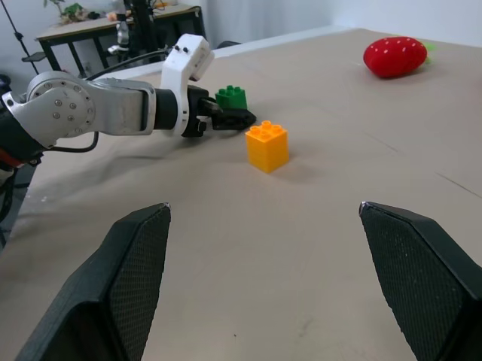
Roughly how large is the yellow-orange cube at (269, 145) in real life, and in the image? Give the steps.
True size ≈ 4.4 cm
Edges: (247, 148), (288, 144)
Apparent size = √((288 - 247)² + (148 - 144)²) = 41 px
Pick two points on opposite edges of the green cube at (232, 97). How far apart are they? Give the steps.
True size ≈ 4.3 cm
Edges: (215, 97), (245, 97)
Apparent size = 245 - 215 = 30 px
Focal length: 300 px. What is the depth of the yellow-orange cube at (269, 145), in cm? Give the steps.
Depth = focal length · true size / apparent size = 300 · 4.4 / 41 = 32.2 cm
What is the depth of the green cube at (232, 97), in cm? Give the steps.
Depth = focal length · true size / apparent size = 300 · 4.3 / 30 = 43.0 cm
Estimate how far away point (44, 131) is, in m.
0.282
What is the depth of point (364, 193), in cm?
26.2
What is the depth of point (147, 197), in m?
0.299
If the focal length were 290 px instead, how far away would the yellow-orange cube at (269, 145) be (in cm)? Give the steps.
Depth = focal length · true size / apparent size = 290 · 4.4 / 41 = 31.1 cm
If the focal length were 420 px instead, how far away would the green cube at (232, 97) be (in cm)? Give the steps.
Depth = focal length · true size / apparent size = 420 · 4.3 / 30 = 60.2 cm
